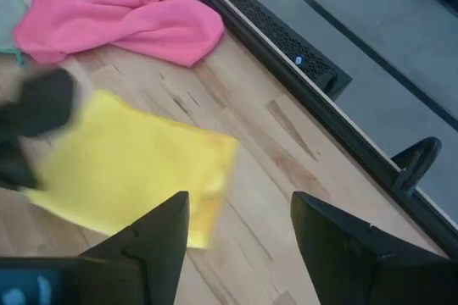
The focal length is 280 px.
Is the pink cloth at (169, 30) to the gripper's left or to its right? Left.
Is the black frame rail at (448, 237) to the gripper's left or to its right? Right.
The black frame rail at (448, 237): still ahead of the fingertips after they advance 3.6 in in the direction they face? Yes.
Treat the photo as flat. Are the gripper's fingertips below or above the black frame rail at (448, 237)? Above.
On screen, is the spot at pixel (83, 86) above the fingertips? Yes.
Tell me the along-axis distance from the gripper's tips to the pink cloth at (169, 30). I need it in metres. About 0.34 m.
